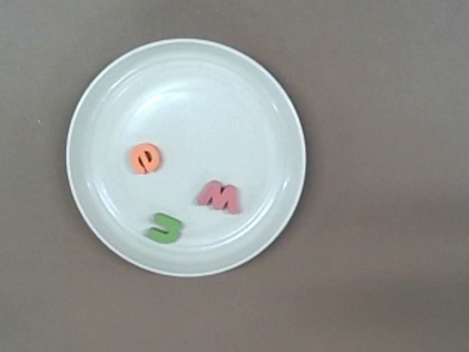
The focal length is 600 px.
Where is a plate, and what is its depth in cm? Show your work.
Pixel: (193, 98)
Endpoints: (67, 157), (304, 157)
Apparent size = 304 − 67 = 237 px
Real size ≈ 19.8 cm
Depth = focal length × real size ÷ apparent size = 600 × 19.8 ÷ 237 = 50.1 cm
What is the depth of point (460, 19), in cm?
50.2
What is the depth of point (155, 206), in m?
0.525
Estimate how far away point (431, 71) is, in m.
0.511
